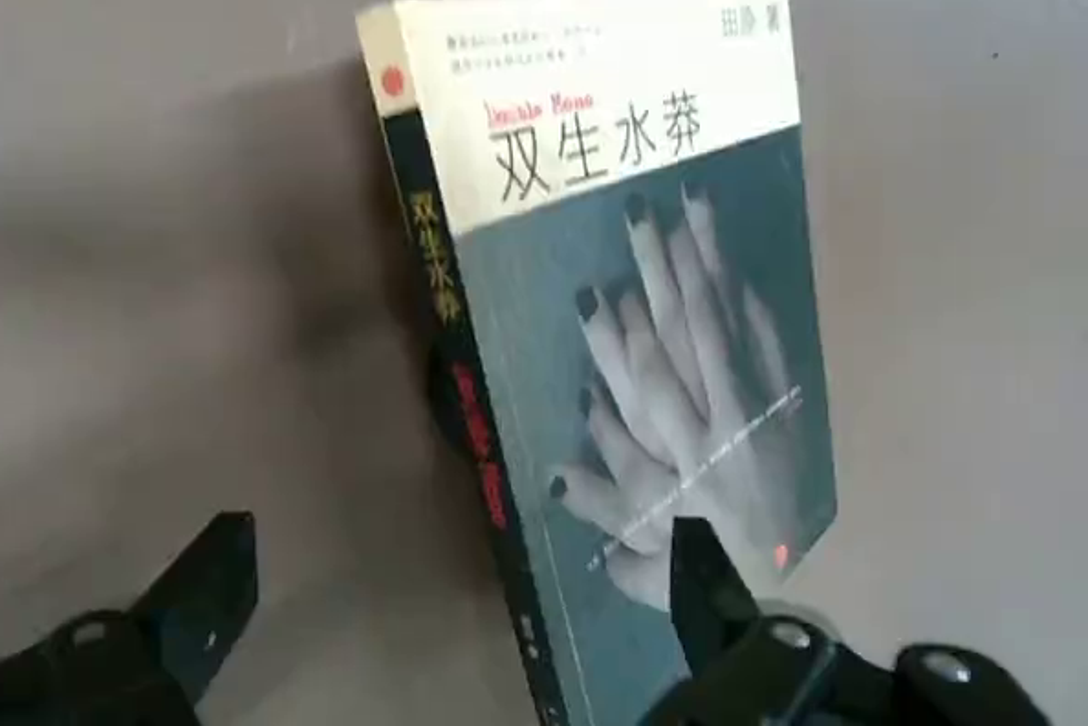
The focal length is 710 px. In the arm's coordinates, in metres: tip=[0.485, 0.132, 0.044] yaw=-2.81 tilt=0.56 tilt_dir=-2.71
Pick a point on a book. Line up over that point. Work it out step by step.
Book: at (598, 156)
Spot straight below the gripper: (389, 470)
Error right in the image ~ 0.047 m
Error up in the image ~ 0.084 m
Image right, in the arm's axes = (cos(yaw), sin(yaw)) = (cos(-2.81), sin(-2.81)) = (-0.946, -0.326)
Image up, in the arm's axes = (-sin(yaw), cos(yaw)) = (0.326, -0.946)
Move = error right * image right + error up * image up = 0.047 * (-0.946, -0.326) + 0.084 * (0.326, -0.946) = (-0.017, -0.095) m
New position = tip + move = (0.485, 0.132) + (-0.017, -0.095) = (0.468, 0.037) m
Distance to move = sqrt((-0.017)**2 + (-0.095)**2) = 0.097 m
Lined up before moving (within 0.02 m)? 0.097 >= 0.02, so no
